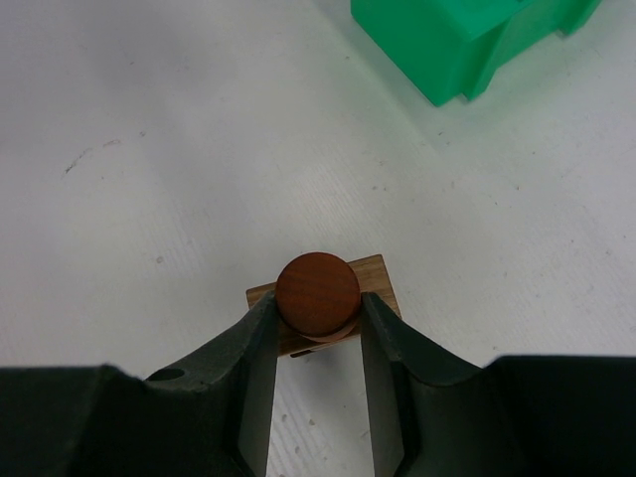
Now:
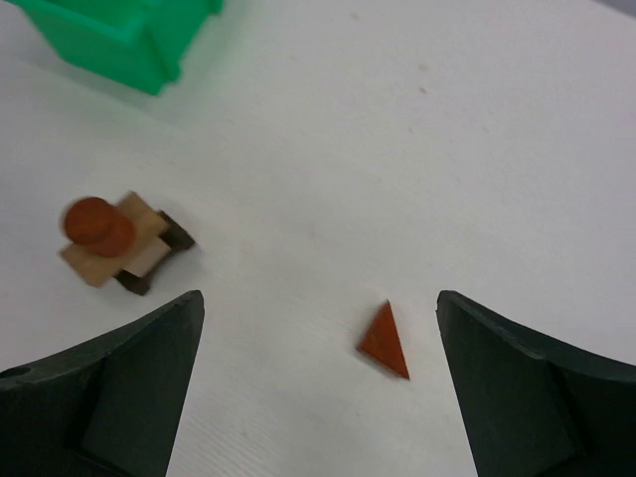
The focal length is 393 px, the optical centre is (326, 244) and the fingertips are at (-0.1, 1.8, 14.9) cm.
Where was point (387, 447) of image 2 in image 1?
out of view
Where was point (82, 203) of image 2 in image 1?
[322, 261]
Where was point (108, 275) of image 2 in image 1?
[288, 351]
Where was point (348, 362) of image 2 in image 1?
out of view
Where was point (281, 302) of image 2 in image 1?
out of view
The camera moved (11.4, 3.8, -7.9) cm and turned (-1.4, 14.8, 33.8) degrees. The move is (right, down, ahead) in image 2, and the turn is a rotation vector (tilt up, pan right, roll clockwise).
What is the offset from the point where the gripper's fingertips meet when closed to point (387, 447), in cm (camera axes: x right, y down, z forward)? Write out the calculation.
Match in image 1: out of view, so can't triangulate
Depth ≈ 27.7 cm
Right of the camera ≈ 4.4 cm
Down from the camera ≈ 14.5 cm
Offset = (right, down, depth) - fingertips = (4.4, 14.5, 27.7) - (-0.1, 1.8, 14.9) = (4.5, 12.7, 12.8) cm
Would closing now pinch that exact spot? no
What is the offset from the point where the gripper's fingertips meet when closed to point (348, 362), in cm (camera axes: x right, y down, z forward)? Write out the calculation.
Match in image 1: out of view, so can't triangulate
Depth ≈ 28.8 cm
Right of the camera = (x - centre x) * depth / focal length = (348 - 326) * 28.8 / 393 = 1.6 cm
Down from the camera = (y - centre y) * depth / focal length = (362 - 244) * 28.8 / 393 = 8.6 cm
Offset = (right, down, depth) - fingertips = (1.6, 8.6, 28.8) - (-0.1, 1.8, 14.9) = (1.7, 6.8, 13.9) cm
Would closing now pinch that exact spot? no
